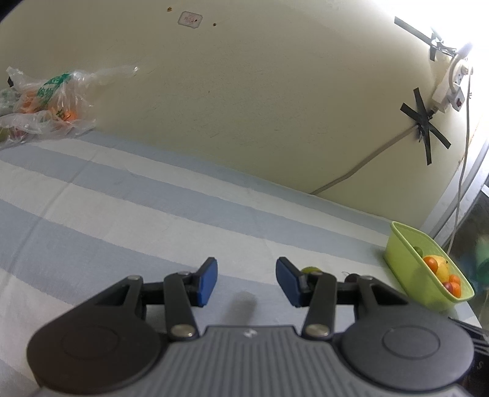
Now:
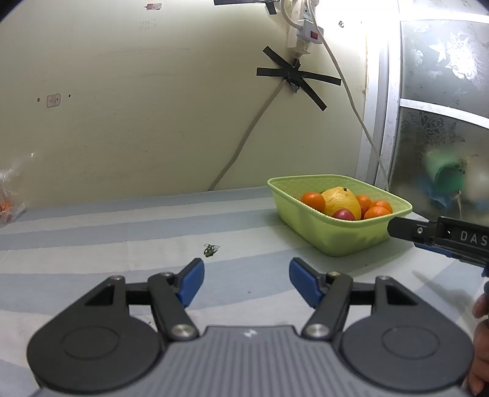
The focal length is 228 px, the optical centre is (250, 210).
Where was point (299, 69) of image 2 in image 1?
[430, 121]
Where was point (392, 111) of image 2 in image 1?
[473, 191]
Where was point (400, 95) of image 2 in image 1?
[485, 182]
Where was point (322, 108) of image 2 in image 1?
[428, 163]
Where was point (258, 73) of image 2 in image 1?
[402, 108]
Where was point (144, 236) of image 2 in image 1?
[278, 235]
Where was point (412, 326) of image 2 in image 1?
on the gripper
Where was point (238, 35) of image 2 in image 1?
[401, 64]
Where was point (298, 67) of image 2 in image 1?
[430, 118]
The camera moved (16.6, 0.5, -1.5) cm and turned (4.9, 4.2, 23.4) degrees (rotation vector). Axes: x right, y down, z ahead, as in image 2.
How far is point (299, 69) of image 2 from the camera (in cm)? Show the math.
In image 1: (430, 121)
Lens distortion: too large to triangulate
Estimated depth ≈ 43.9 cm
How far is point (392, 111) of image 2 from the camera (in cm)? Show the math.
In image 1: (473, 191)
Lens distortion: too large to triangulate
Estimated depth ≈ 50.1 cm
